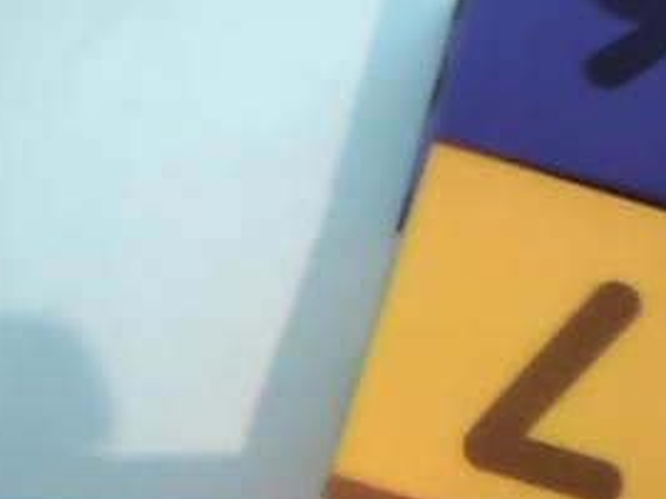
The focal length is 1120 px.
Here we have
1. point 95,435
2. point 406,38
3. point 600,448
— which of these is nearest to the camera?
point 600,448

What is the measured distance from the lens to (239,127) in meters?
0.212

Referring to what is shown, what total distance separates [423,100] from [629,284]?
72 millimetres

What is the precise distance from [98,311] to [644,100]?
10.1 cm

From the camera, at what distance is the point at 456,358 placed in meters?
0.152

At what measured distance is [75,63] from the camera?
213 millimetres

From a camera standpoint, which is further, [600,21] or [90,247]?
[90,247]

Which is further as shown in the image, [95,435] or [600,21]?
[95,435]

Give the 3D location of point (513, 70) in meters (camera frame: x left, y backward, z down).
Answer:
(-0.026, -0.162, -0.026)

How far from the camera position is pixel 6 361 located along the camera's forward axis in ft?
0.651

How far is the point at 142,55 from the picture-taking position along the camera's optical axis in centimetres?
21.4

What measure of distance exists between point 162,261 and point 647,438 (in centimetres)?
9.3

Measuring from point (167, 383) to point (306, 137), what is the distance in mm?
53

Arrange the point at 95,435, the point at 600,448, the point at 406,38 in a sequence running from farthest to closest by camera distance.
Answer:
1. the point at 406,38
2. the point at 95,435
3. the point at 600,448

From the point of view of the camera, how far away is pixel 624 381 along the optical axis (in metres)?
0.153

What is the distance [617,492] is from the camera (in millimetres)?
149

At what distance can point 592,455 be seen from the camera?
150mm

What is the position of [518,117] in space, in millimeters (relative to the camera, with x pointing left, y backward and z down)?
(-26, -161, -19)

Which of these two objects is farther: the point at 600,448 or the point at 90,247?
the point at 90,247

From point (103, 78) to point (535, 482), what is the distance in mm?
114

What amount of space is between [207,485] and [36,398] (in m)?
0.034

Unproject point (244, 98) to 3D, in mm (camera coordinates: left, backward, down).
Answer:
(17, -213, -29)

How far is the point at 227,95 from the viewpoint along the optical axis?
213 millimetres
